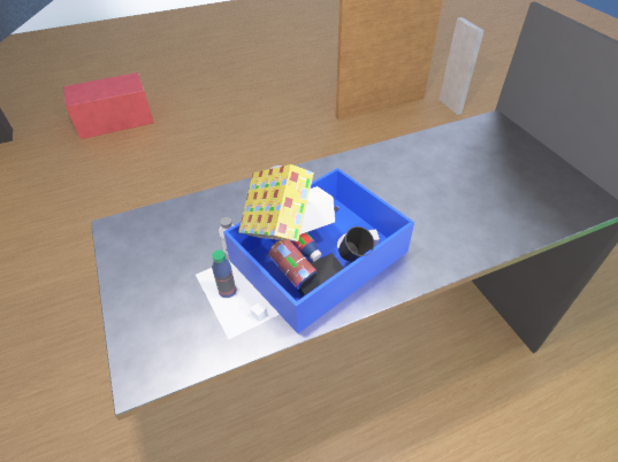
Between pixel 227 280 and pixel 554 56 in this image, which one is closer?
pixel 227 280

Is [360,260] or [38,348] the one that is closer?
[360,260]

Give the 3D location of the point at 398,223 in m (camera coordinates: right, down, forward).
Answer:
(0.245, -0.020, 1.200)

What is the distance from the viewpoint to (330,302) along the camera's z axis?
1097 mm

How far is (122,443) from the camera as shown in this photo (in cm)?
176.3

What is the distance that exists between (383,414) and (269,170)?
1239 millimetres

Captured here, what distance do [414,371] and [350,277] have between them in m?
1.06

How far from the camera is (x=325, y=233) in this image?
1293 mm

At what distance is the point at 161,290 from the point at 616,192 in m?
1.40

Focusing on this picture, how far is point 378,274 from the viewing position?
3.913 feet

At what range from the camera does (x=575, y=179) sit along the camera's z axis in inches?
57.06

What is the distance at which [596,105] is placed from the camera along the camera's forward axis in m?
1.35

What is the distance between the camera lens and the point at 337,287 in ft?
3.52

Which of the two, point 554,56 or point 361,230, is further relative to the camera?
point 554,56

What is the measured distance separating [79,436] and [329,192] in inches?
55.90

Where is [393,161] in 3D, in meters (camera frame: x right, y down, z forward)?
(0.292, -0.241, 1.528)

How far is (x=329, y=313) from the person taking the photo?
1.11 metres
